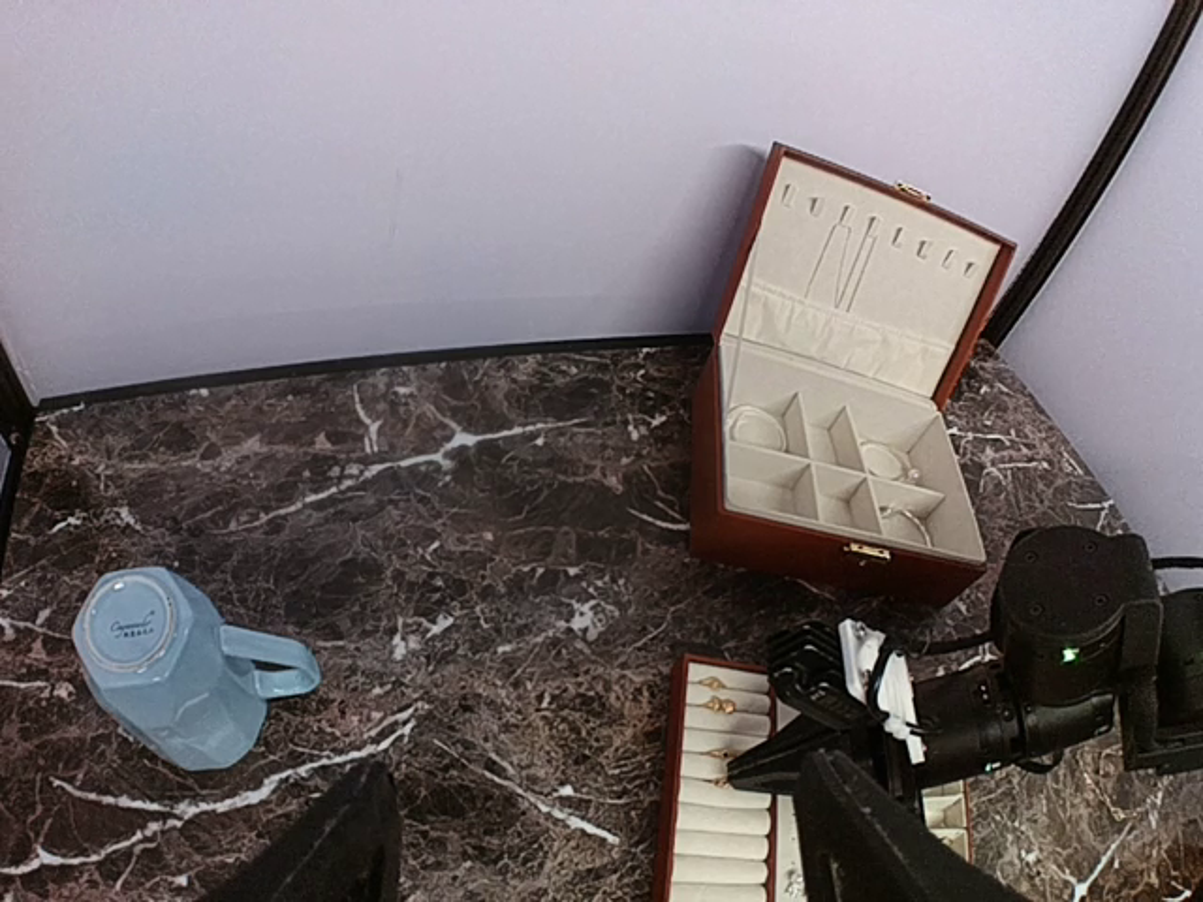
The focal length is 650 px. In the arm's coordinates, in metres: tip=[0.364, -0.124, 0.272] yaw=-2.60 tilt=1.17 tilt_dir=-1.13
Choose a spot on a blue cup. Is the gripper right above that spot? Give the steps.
Blue cup: at (173, 671)
Where the gripper would land: (483, 887)
Offset right in the picture ≈ -0.145 m
Offset up in the picture ≈ 0.060 m
Picture right, in the arm's axes = (cos(yaw), sin(yaw)) = (cos(-2.60), sin(-2.60)) = (-0.857, -0.516)
Picture up, in the arm's axes = (-sin(yaw), cos(yaw)) = (0.516, -0.857)
Move = offset right * picture right + offset up * picture up = -0.145 * (-0.857, -0.516) + 0.060 * (0.516, -0.857) = (0.155, 0.023) m
New position = tip + move = (0.364, -0.124) + (0.155, 0.023) = (0.519, -0.101) m
Distance to move = sqrt(0.155^2 + 0.023^2) = 0.157 m
Lined up (within 0.02 m)? 0.157 >= 0.02, so no
